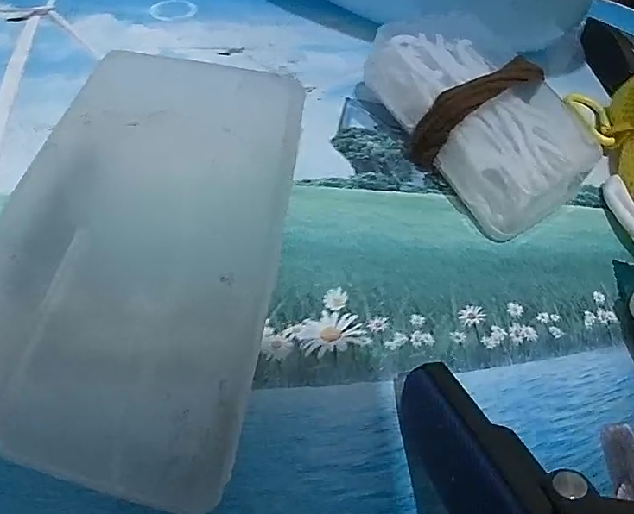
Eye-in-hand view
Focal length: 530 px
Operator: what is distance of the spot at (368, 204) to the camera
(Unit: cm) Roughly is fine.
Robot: 16
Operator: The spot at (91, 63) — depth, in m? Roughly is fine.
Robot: 0.18
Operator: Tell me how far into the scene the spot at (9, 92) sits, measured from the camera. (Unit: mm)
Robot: 163
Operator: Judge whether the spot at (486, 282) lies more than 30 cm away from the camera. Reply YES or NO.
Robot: NO.
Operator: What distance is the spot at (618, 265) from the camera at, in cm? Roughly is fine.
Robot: 17
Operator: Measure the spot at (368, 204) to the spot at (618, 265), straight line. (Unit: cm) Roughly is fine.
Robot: 10
